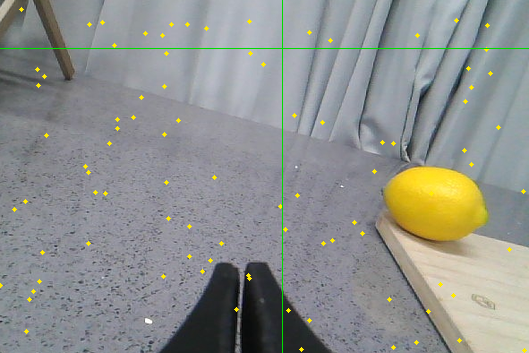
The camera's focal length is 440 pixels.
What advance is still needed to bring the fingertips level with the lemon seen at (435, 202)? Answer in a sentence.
Moving straight along its axis, the tool tip reaches the level of the lemon seen at (435, 202) after 25.3 centimetres.
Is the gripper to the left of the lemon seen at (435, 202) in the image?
Yes
